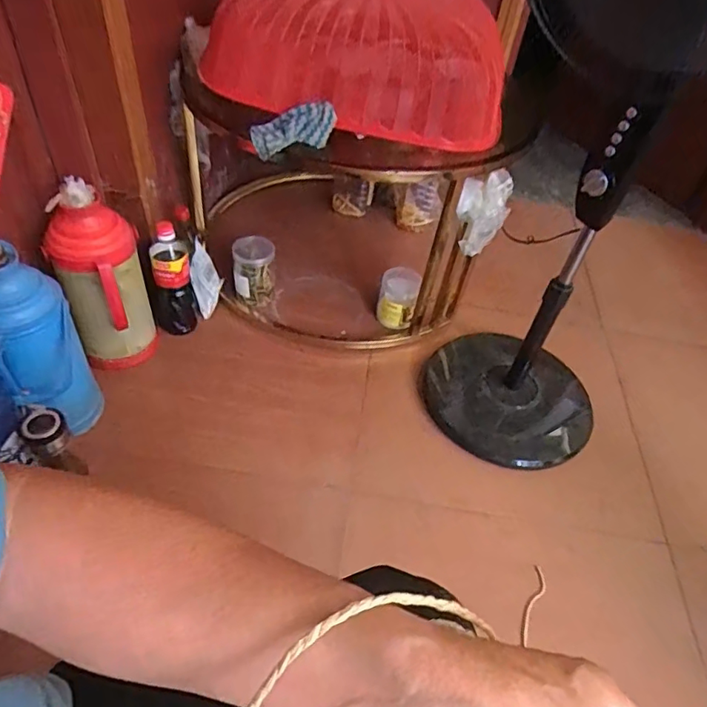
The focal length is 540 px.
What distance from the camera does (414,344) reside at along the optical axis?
1.272 meters

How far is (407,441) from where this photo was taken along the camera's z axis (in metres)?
1.087

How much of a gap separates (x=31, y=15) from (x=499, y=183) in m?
0.774

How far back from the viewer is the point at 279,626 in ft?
0.833

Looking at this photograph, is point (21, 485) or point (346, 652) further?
point (21, 485)

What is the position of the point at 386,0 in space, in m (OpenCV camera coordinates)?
(0.060, -0.641, 0.978)

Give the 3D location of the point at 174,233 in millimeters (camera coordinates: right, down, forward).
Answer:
(-365, -244, 1099)

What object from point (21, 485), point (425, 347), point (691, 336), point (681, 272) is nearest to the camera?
point (21, 485)

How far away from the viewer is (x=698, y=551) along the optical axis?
3.194ft

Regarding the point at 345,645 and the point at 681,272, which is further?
the point at 681,272

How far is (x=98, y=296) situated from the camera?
39.12 inches

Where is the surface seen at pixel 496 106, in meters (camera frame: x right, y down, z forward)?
(0.274, -0.472, 1.028)

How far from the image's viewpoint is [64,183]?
2.913 ft

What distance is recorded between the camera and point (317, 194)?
167.2cm

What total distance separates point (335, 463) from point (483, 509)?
0.289 metres

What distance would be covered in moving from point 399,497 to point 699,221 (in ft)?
4.613

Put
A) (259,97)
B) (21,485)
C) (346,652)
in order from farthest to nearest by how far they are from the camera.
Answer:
(259,97)
(21,485)
(346,652)

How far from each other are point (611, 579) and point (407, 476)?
39.9 centimetres

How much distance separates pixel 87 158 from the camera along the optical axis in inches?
42.51

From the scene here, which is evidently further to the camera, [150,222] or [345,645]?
[150,222]

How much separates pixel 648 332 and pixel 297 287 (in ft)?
3.001

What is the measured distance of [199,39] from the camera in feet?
3.838

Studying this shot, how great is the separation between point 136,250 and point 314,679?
92.2cm
